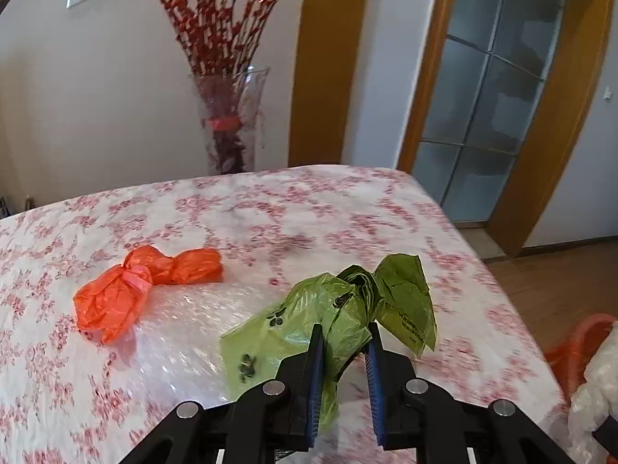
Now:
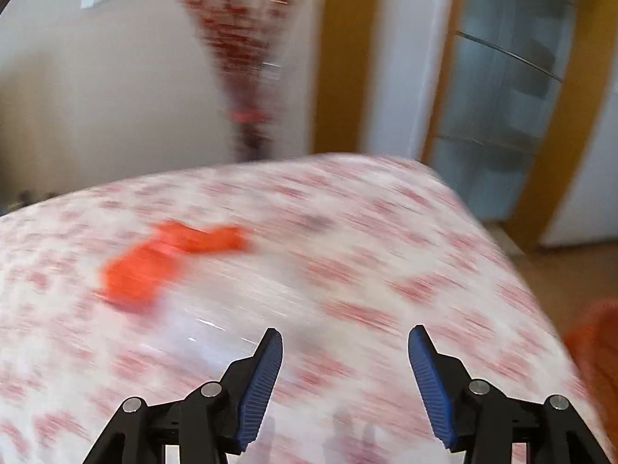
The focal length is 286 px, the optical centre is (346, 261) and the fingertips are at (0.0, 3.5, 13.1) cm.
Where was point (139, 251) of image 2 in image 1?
[113, 277]
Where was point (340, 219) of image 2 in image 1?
[320, 239]
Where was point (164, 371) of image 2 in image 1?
[141, 410]
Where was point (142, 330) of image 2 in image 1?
[117, 366]
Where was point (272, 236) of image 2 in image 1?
[247, 259]
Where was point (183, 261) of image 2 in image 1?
[156, 290]
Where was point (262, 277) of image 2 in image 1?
[236, 308]
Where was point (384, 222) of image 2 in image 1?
[366, 242]
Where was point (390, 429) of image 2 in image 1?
out of view
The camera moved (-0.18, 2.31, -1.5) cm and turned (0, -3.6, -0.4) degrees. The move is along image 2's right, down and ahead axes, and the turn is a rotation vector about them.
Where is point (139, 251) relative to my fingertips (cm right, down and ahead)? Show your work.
Match in image 1: (113, 277)
Lens distortion: too large to triangulate
Estimated depth ≈ 20.8 cm
Right of the camera ≈ -18.6 cm
Down from the camera ≈ -0.9 cm
Offset = (right, down, depth) − fingertips = (-18.6, -0.9, 20.8) − (0.0, 3.5, 13.1) = (-18.6, -4.4, 7.7) cm
Would the fingertips close on that exact spot? no
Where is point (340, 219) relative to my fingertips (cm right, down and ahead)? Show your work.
Match in image 1: (320, 239)
Lens distortion: small
Corrected for the turn = (320, 239) rotated by (0, 3.6, 0.4) degrees = (338, 239)
Shift in y = 239 − 219 = 20 px
Pixels from centre = 239 − 261 = -22 px
Depth = (focal length × move down − pixels from centre × move ahead) / shift = (286 × 2.31 − (-22) × (-1.5)) / 20 = (660.66 − 33) / 20 = 627.66 / 20 = 31.4 cm
Right of the camera = (x − centre x) × depth / focal length = (340 − 346) × 31.4 / 286 = -0.7 cm
Down from the camera = (y − centre y) × depth / focal length = (219 − 261) × 31.4 / 286 = -4.6 cm
Offset = (right, down, depth) − fingertips = (-0.7, -4.6, 31.4) − (0.0, 3.5, 13.1) = (-0.7, -8.1, 18.3) cm
Would the fingertips close on that exact spot? no
